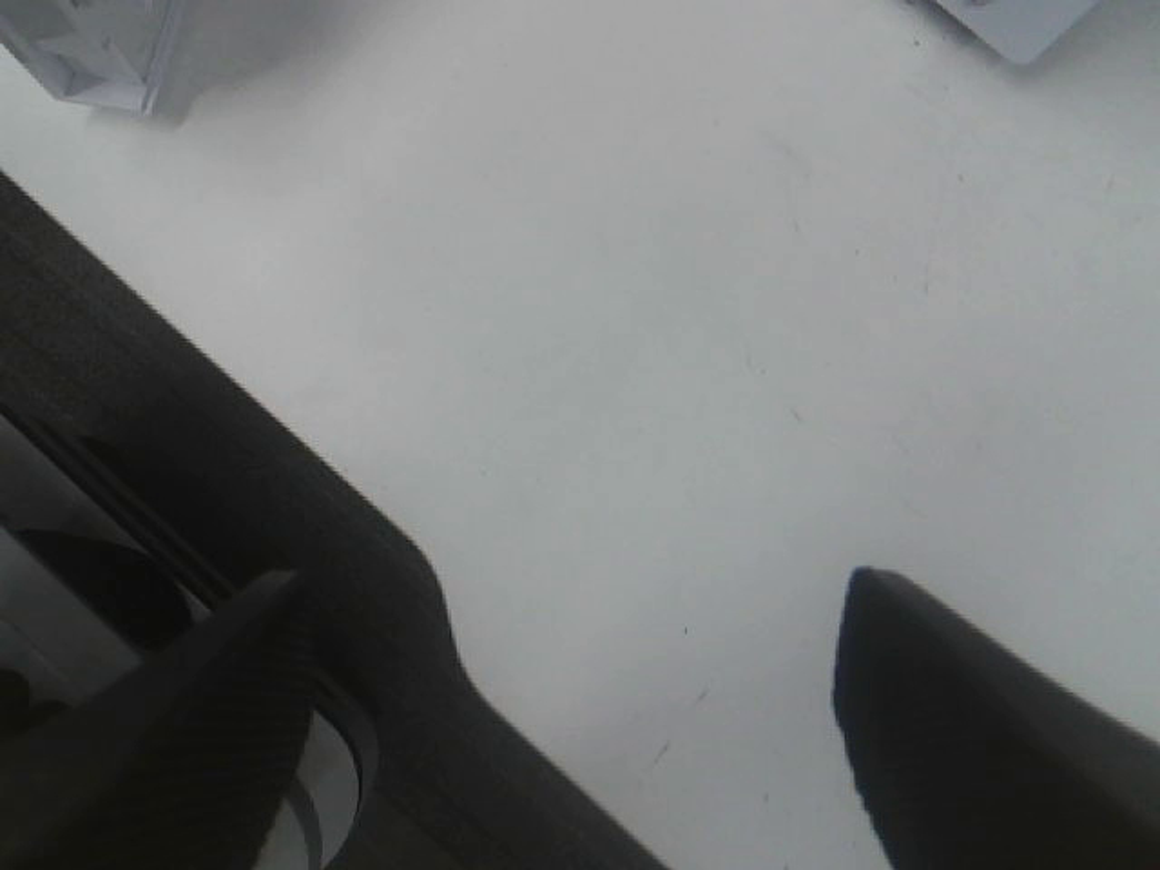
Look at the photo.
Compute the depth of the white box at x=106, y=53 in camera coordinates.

From where the picture was taken, the white box at x=106, y=53 is about 34.3 centimetres away.

